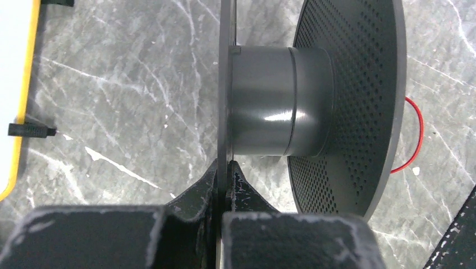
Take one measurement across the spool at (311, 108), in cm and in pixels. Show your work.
True span ≈ 6.7 cm
Opposite edges: (219, 107), (402, 109)
Apparent span = √((402 − 219)² + (109 − 107)²) = 183 px
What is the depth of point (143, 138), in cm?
28.5
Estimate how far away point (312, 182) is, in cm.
16.2
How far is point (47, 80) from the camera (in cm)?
28.0
